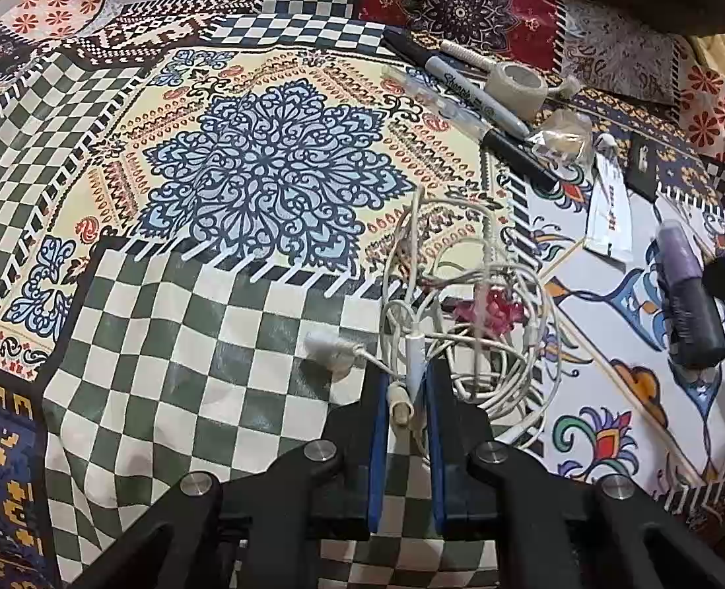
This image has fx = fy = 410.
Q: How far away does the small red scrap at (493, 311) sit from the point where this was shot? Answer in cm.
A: 16.0 cm
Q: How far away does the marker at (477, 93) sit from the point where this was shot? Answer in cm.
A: 21.8 cm
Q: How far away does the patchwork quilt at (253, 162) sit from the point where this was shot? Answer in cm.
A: 18.6 cm
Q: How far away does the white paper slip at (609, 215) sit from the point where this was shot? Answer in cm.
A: 19.0 cm
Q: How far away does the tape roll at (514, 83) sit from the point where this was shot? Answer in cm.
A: 20.7 cm
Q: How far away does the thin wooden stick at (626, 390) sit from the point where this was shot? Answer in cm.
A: 14.8 cm
